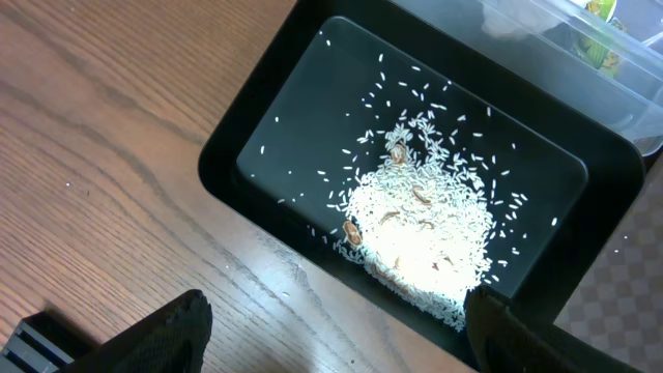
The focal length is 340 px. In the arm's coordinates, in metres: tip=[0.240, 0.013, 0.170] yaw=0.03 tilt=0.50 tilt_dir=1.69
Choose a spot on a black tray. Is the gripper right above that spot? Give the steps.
Black tray: at (576, 169)
Going straight down, the gripper lands at: (342, 238)
Error right in the picture ≈ 0.185 m
Error up in the picture ≈ 0.058 m
Picture right, in the arm's axes = (cos(yaw), sin(yaw)) = (cos(0.03), sin(0.03)) = (1.000, 0.030)
Picture up, in the arm's axes = (-sin(yaw), cos(yaw)) = (-0.030, 1.000)
Move = error right × picture right + error up × picture up = 0.185 × (1.000, 0.030) + 0.058 × (-0.030, 1.000) = (0.183, 0.064) m
Target = tip + move = (0.240, 0.013) + (0.183, 0.064) = (0.423, 0.077) m
Distance to move = √(0.183² + 0.064²) = 0.194 m
Lined up (within 0.02 m)? 0.194 ≥ 0.02, so no
